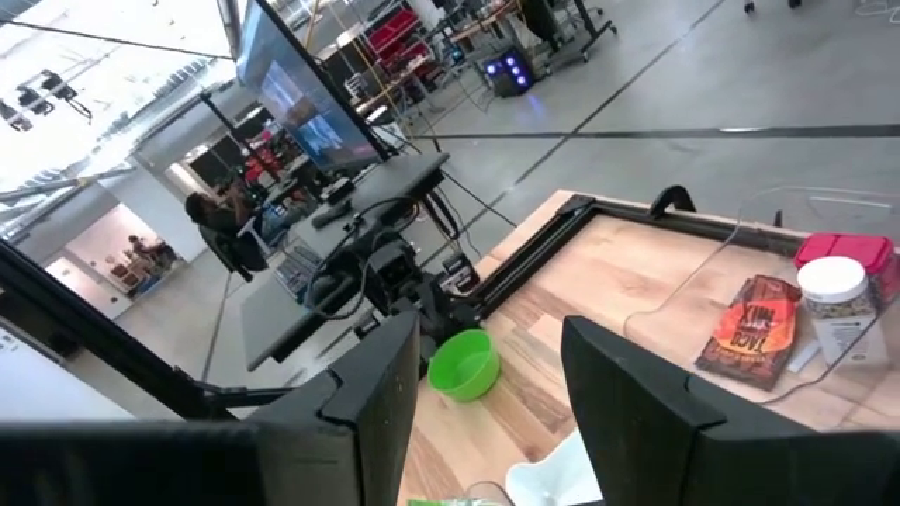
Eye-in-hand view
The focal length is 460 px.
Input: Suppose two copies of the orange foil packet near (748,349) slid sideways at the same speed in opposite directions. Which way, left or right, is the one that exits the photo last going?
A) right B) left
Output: B
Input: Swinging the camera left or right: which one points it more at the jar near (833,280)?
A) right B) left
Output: A
